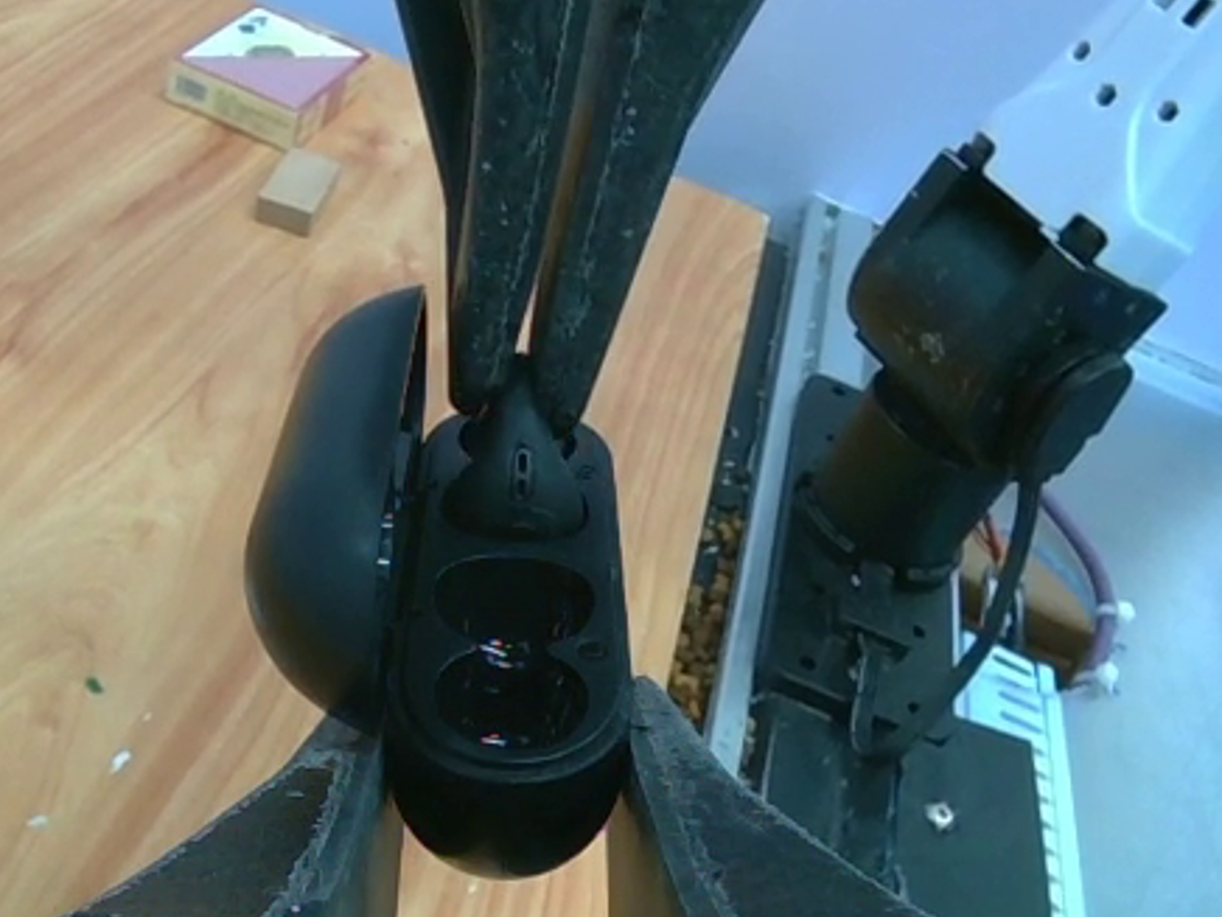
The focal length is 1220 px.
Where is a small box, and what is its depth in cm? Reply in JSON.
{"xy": [267, 71], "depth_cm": 56.8}
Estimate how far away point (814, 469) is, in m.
0.477
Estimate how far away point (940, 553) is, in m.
0.447
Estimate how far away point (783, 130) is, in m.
0.698
